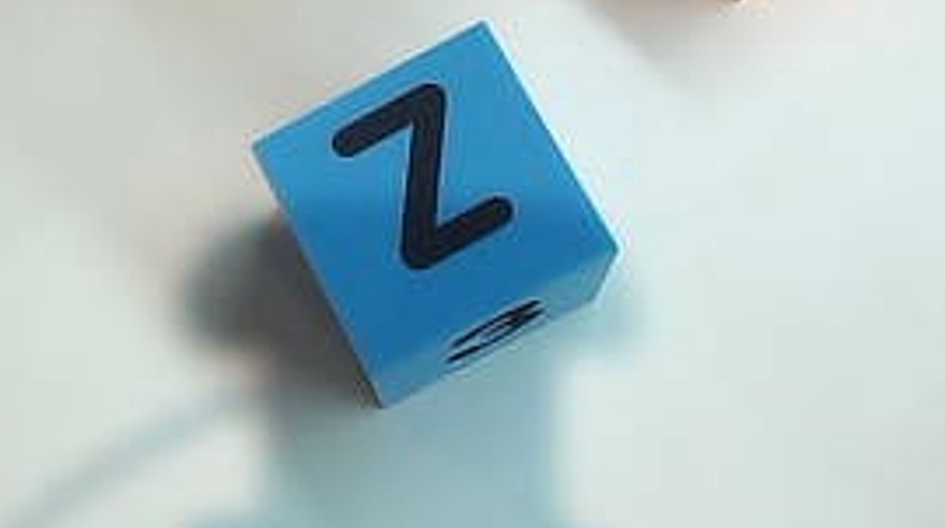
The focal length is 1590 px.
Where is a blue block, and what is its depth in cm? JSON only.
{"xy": [446, 225], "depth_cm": 28.7}
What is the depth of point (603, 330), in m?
0.328
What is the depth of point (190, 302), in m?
0.340
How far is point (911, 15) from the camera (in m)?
0.338
